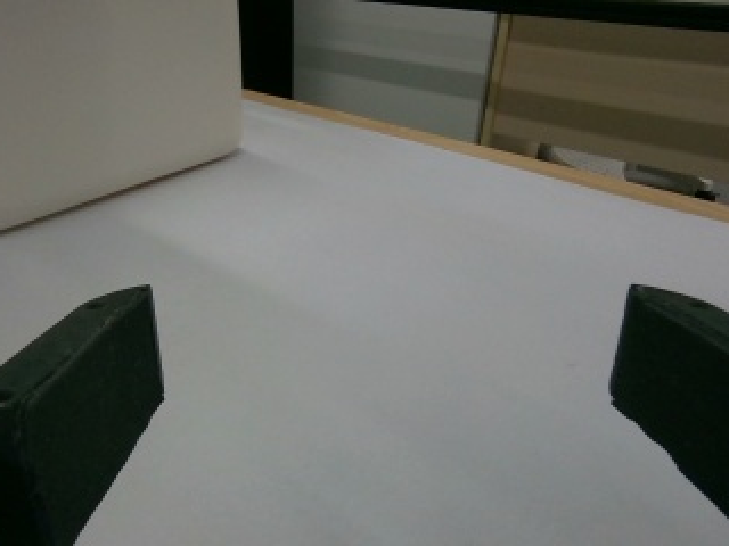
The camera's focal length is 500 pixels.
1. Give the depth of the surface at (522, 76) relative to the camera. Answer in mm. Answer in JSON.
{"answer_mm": 1390}
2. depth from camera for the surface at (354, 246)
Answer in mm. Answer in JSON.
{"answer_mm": 309}
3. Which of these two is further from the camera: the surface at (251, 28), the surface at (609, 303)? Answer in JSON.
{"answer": "surface at (251, 28)"}
